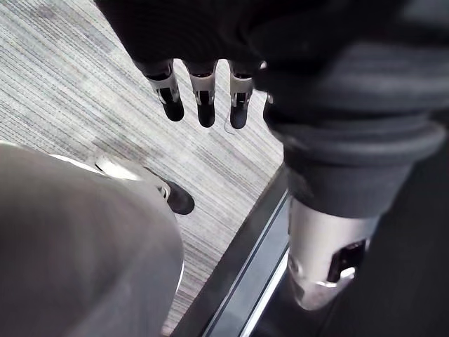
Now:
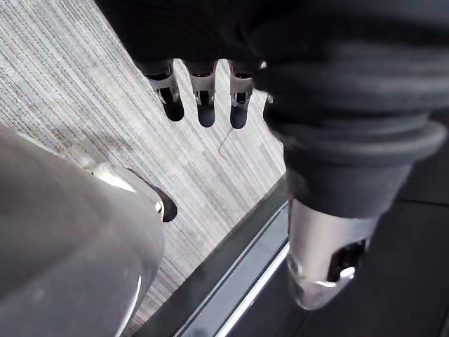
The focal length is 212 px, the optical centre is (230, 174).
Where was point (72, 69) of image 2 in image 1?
[67, 87]
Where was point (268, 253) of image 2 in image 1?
hidden
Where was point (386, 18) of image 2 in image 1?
on the gripper
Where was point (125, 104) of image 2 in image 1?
[123, 107]
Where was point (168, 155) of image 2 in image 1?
[175, 145]
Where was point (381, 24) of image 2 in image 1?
on the gripper
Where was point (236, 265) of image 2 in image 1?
[265, 234]
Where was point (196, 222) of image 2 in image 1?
[219, 202]
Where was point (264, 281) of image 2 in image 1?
hidden
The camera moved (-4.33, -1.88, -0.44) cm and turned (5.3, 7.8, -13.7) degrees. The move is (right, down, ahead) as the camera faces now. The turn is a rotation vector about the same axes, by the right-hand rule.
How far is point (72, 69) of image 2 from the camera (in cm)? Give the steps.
In image 1: (67, 87)
Lens distortion: small
With the camera's turn undone = (67, 87) rotated by (-5.3, -7.8, 13.7) degrees = (51, 59)
Shift in x = 51 - 72 = -21 px
Pixels from centre = 51 - 230 = -179 px
Depth = (focal length * move right - pixels from centre * move ahead) / shift = (212 * (-4.33) - (-179) * (-0.44)) / (-21) = (-917.96 - 78.76) / (-21) = -996.72 / (-21) = 47.5 cm
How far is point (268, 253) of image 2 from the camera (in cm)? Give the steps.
In image 1: hidden, so can't triangulate
Depth ≈ 58.2 cm
